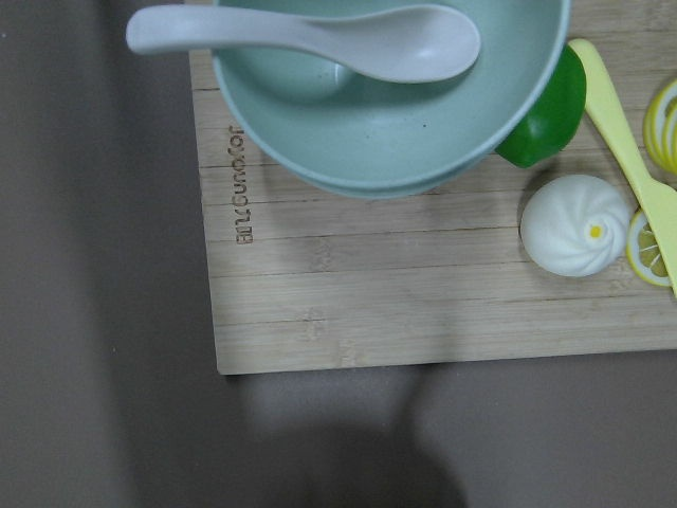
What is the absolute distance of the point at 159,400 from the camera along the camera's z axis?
0.324 m

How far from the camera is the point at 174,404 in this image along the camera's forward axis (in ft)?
1.065

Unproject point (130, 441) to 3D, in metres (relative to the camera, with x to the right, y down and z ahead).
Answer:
(-0.141, 0.127, 0.328)

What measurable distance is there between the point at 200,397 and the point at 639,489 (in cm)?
30.8

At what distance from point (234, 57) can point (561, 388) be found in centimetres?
28.5

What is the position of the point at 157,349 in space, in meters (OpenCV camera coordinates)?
(-0.119, 0.064, 0.319)

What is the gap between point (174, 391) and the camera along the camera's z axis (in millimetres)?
323

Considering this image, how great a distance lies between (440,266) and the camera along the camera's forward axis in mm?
306

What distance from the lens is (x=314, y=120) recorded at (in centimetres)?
23.1

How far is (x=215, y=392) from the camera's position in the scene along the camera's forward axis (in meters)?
0.324

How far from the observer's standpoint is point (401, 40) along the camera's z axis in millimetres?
222

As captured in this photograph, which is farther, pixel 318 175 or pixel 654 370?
pixel 654 370

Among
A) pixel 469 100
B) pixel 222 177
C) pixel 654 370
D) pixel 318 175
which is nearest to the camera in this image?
pixel 318 175

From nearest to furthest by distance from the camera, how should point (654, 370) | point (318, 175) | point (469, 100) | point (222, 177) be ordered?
point (318, 175)
point (469, 100)
point (222, 177)
point (654, 370)

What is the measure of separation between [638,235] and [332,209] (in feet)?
0.624

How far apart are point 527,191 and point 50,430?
1.141 feet

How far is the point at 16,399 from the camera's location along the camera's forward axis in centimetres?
32.4

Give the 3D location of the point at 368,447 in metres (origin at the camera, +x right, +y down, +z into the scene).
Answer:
(0.019, 0.132, 0.330)

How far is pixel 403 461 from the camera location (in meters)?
0.332

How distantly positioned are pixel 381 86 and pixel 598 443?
278 mm

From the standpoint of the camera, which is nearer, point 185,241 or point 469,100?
point 469,100

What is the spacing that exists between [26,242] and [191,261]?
10.5 centimetres

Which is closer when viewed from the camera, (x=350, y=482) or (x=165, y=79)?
(x=165, y=79)
